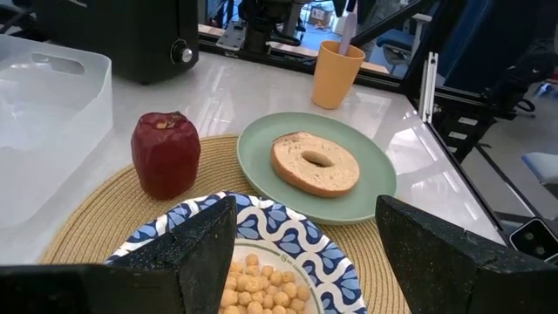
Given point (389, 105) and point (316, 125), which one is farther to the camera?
point (389, 105)

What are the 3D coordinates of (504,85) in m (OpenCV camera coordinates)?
(0.528, -0.177, 0.663)

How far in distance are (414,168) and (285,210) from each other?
0.276 m

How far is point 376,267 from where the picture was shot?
27.9cm

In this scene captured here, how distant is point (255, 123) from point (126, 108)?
18.6 cm

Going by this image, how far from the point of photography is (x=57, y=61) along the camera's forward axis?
1.105 feet

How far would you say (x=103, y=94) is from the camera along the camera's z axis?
0.316m

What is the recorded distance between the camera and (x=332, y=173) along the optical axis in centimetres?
33.2

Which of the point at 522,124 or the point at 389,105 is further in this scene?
the point at 522,124

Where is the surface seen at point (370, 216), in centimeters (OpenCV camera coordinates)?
(9.1, 5.9, 28.9)

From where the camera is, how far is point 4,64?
33.6 cm

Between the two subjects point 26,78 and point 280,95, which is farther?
point 280,95

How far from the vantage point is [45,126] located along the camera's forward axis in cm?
33.1

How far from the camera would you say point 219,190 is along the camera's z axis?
315 millimetres

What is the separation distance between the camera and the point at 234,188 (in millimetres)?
322

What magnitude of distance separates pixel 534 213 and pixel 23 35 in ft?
8.232

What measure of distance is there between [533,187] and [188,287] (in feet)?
9.456
